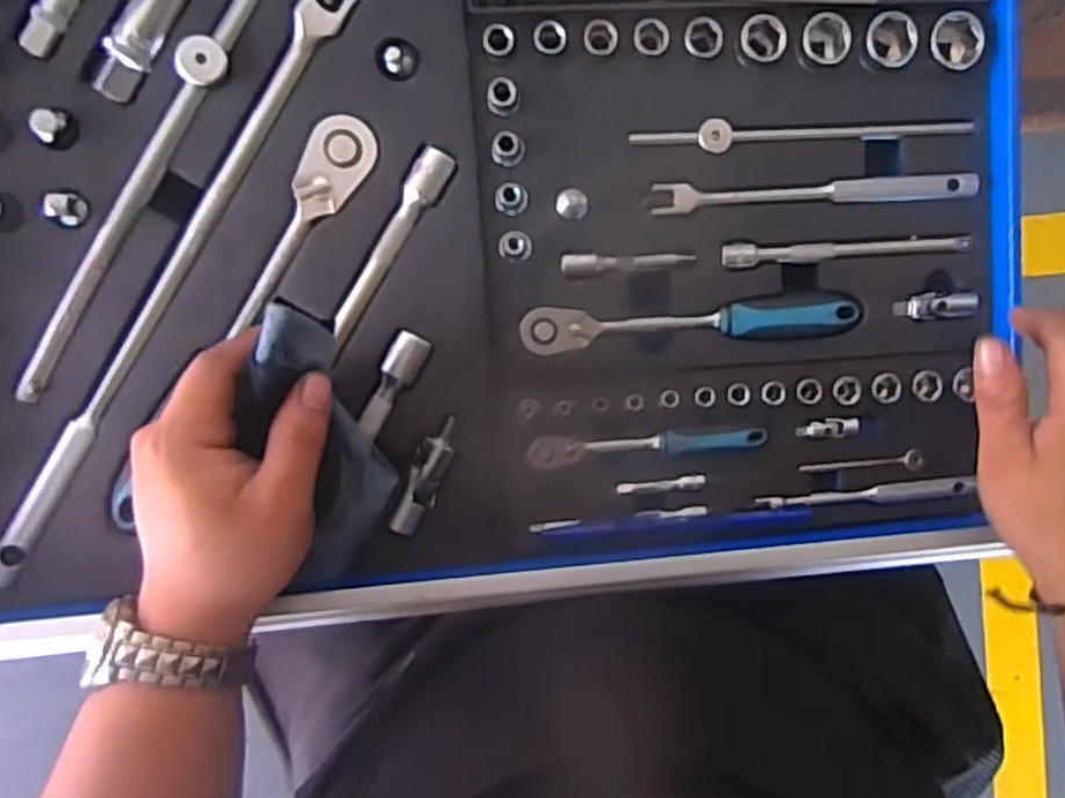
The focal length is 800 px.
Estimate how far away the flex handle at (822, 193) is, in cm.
44.1
